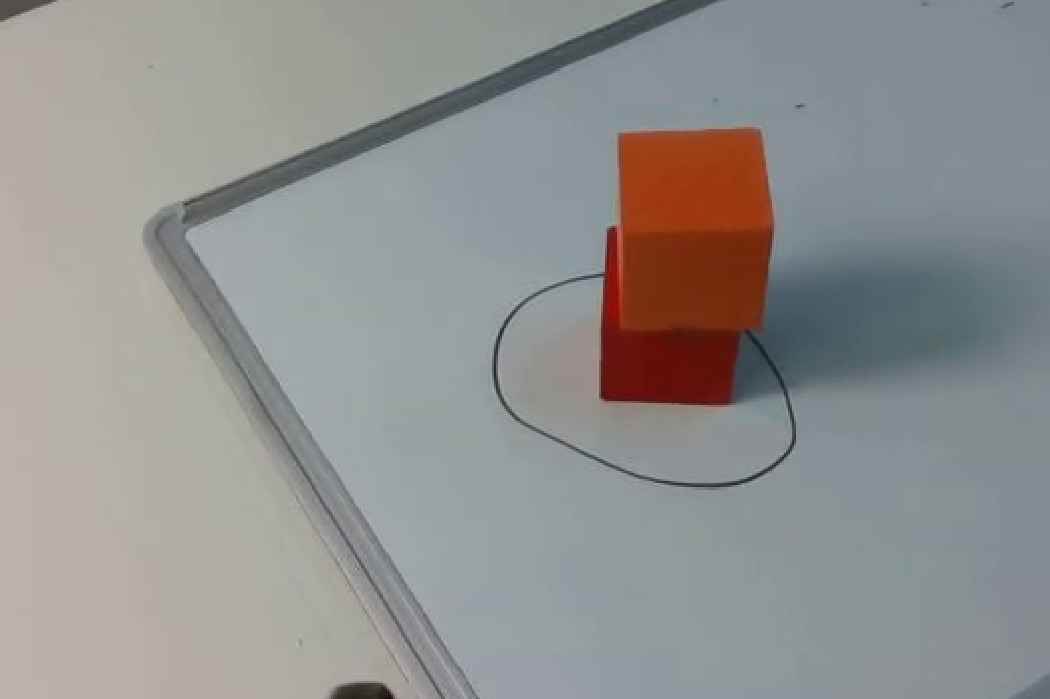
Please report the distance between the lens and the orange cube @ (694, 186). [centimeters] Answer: 41.8 cm.
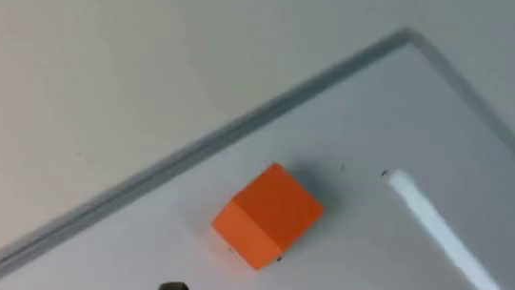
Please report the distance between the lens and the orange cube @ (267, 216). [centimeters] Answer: 39.3 cm.
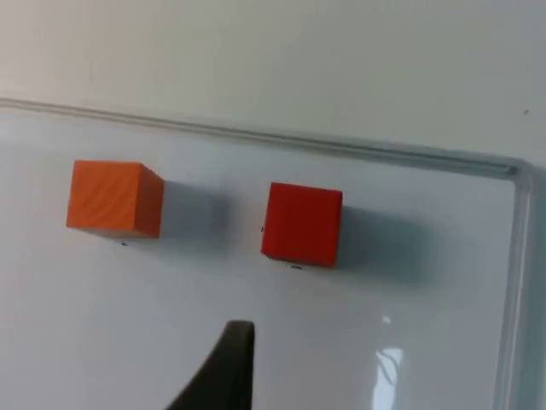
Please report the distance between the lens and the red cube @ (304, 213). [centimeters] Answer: 34.6 cm.
